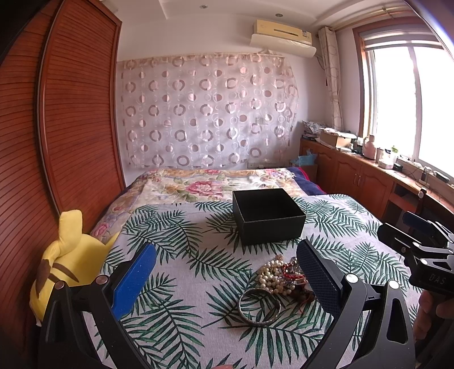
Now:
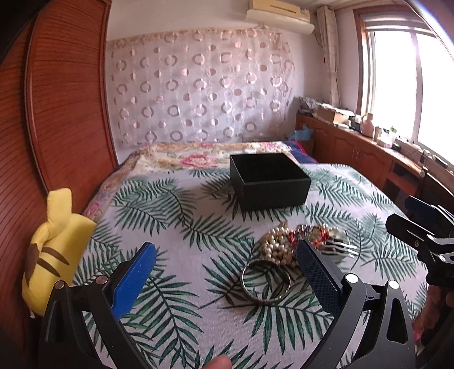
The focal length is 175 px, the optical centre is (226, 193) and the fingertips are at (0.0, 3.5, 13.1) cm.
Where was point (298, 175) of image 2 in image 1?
[293, 212]
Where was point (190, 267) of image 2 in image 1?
[195, 293]
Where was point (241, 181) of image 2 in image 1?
[241, 219]
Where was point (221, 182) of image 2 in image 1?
[224, 216]
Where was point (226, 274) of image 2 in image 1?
[226, 300]
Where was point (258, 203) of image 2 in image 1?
[257, 238]
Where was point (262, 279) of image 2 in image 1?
[257, 305]
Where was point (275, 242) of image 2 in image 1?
[269, 274]
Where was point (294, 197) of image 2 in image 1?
[290, 232]
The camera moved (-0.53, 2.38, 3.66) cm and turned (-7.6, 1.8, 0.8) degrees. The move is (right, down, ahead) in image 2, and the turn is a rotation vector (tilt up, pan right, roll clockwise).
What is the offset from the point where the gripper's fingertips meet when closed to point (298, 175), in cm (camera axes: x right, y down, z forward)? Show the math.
Match in image 1: (293, 212)
Lens distortion: too large to triangulate
Estimated depth: about 32.1 cm
Right of the camera: about 13.9 cm
Down from the camera: about -3.4 cm
From the fingertips = (right, down, depth) - fingertips = (13.9, -3.4, 32.1) - (0.0, 3.5, 13.1) = (13.9, -6.9, 19.0) cm
Is that point where the fingertips would close? no
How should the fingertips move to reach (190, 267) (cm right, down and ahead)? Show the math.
Match in image 1: (195, 293)
Lens distortion: too large to triangulate
Estimated depth: about 20.4 cm
Right of the camera: about -4.6 cm
Down from the camera: about 9.4 cm
From the fingertips = (right, down, depth) - fingertips = (-4.6, 9.4, 20.4) - (0.0, 3.5, 13.1) = (-4.6, 5.9, 7.3) cm
Is that point where the fingertips would close? no
